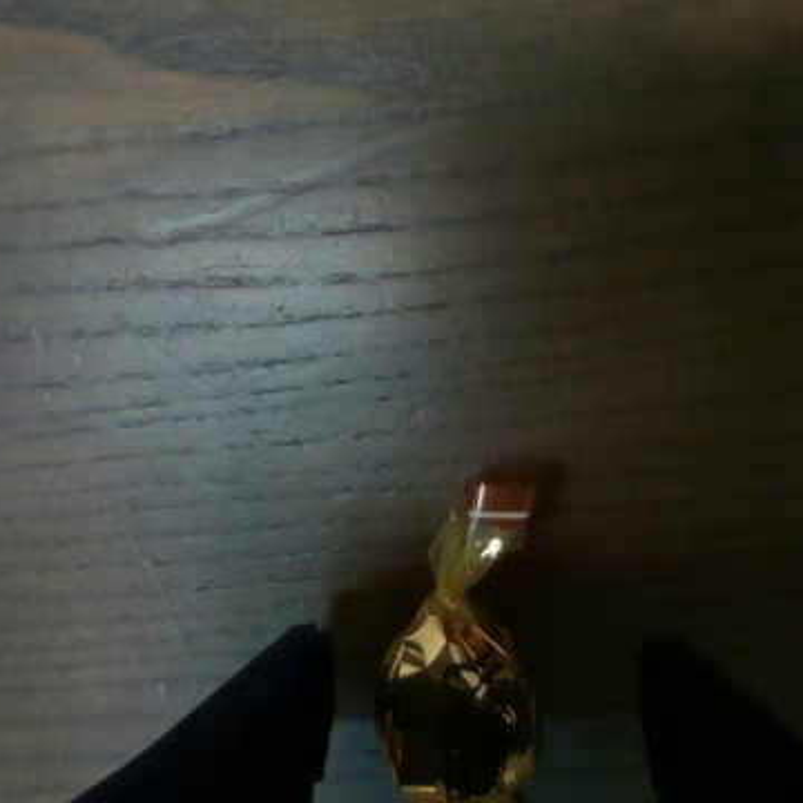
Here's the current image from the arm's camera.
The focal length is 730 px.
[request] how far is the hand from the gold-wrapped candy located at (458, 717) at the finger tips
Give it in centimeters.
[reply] 1.8 centimetres
